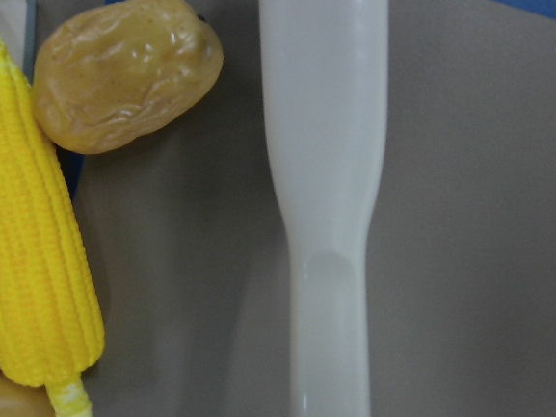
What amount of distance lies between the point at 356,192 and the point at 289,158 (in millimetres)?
22

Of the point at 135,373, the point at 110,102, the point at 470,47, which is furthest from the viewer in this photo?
the point at 135,373

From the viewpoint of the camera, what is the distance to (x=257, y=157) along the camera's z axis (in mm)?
242

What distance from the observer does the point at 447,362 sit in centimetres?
25.3

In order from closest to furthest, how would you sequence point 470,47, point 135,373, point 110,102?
point 110,102, point 470,47, point 135,373

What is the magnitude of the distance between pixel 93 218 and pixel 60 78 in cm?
8.2

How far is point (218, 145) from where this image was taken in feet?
0.79

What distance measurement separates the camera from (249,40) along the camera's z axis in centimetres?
23.7

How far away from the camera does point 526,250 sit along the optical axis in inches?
9.65

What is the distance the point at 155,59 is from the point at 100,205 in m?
0.10

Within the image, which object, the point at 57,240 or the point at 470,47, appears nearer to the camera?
the point at 57,240

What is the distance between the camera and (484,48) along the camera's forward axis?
23.5 cm

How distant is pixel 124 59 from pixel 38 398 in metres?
0.17

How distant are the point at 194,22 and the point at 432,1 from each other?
5.02 inches

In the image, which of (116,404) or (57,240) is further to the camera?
(116,404)

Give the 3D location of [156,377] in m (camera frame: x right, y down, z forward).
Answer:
(-0.069, 0.096, 0.256)

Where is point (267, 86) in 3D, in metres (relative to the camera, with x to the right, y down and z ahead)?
(-0.003, -0.038, 0.137)

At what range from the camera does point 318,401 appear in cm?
13.0

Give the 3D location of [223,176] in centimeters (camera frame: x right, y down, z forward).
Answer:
(-3.0, -1.7, 24.4)

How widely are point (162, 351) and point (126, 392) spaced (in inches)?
1.26

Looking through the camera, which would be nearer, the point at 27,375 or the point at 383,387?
the point at 27,375

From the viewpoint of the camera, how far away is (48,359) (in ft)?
0.69

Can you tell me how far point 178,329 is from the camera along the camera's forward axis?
253 millimetres
